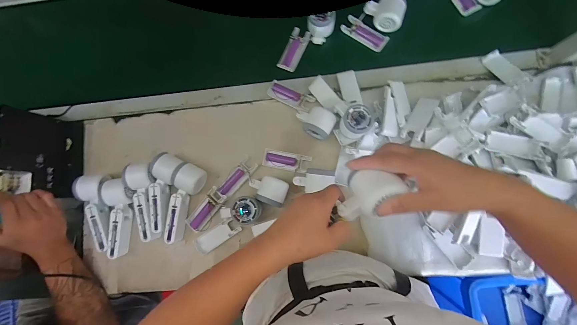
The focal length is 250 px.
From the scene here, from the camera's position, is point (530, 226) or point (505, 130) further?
point (505, 130)

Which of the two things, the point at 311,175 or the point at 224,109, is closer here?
the point at 311,175

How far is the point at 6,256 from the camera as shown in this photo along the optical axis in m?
0.554

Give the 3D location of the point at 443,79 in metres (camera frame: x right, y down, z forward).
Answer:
(0.337, -0.180, 0.544)

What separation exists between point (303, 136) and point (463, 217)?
1.126 feet

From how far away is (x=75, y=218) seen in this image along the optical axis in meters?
0.583

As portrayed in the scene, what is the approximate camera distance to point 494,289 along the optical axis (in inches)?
26.74

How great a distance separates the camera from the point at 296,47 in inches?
23.00

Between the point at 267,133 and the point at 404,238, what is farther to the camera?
the point at 267,133

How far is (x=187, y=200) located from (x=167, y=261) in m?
0.138

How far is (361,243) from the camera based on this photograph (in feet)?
1.730

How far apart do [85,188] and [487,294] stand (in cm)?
103.7

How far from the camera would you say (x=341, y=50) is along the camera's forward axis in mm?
620

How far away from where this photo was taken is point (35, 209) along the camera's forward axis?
48.4 centimetres

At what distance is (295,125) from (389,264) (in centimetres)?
35.8

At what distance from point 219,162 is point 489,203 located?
484mm

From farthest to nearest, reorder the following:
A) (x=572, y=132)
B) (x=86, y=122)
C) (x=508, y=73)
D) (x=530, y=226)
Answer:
(x=86, y=122) → (x=508, y=73) → (x=572, y=132) → (x=530, y=226)

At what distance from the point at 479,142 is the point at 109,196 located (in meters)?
0.757

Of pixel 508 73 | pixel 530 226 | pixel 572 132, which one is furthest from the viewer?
pixel 508 73

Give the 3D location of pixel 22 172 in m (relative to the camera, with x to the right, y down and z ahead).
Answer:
(-0.540, 0.020, 0.509)

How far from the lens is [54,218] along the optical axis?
1.684 feet

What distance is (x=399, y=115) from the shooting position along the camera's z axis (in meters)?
0.522

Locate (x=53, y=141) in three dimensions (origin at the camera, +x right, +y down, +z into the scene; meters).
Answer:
(-0.527, -0.047, 0.563)
